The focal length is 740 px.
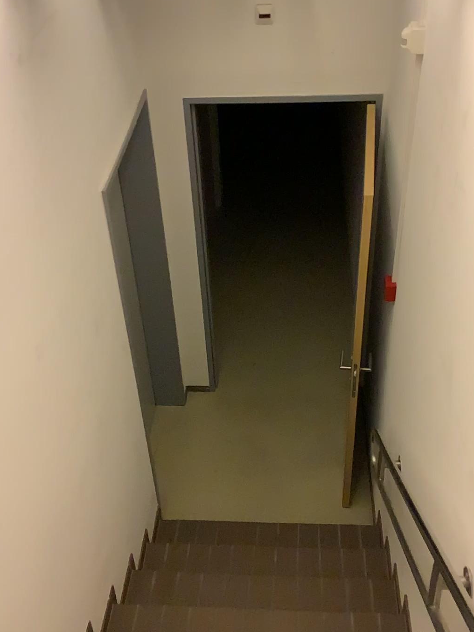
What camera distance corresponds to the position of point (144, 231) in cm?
424

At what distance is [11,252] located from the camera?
1.99 meters

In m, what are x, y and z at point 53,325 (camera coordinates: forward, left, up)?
(2.34, 0.57, -0.03)

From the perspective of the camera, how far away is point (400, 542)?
9.61ft

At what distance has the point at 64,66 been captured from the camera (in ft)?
8.01

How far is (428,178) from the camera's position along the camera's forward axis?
2456 millimetres

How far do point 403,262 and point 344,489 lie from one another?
5.79 ft

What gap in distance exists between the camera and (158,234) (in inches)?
167

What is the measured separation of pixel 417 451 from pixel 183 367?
2.23m

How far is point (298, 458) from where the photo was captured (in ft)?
14.8

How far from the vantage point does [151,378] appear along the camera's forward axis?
15.4 ft

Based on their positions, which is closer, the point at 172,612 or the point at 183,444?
the point at 172,612

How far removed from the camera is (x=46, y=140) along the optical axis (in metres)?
2.29

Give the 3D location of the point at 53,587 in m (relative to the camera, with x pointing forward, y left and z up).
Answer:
(2.33, 0.57, -0.85)

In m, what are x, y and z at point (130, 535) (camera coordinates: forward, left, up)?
(3.50, 0.50, -1.03)

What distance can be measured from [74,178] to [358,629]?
1.97m

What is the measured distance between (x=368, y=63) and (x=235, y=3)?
68cm

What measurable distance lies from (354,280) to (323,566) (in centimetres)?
136

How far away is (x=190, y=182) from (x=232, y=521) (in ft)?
6.13
